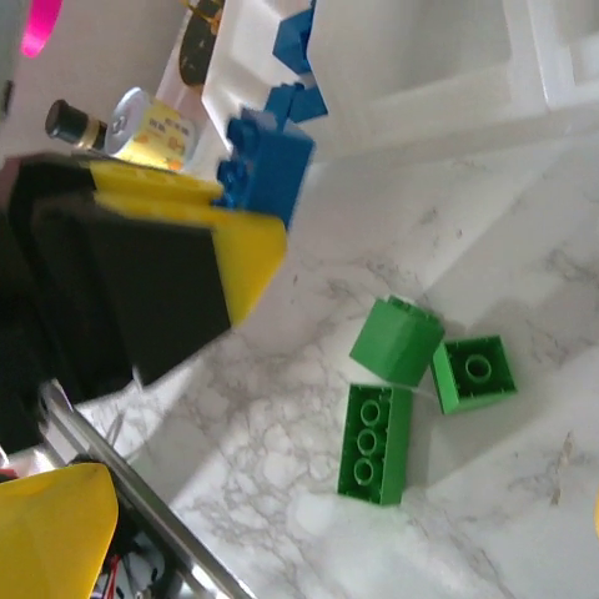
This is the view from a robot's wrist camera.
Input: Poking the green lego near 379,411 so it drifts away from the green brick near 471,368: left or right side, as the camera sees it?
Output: Right
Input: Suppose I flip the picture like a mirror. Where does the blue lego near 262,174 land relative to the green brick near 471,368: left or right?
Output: Right
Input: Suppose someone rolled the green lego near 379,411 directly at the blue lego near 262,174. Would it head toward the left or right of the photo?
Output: Left
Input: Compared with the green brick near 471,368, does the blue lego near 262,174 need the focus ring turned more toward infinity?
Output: No
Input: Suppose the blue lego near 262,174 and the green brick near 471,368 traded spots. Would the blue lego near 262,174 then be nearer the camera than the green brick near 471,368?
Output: No
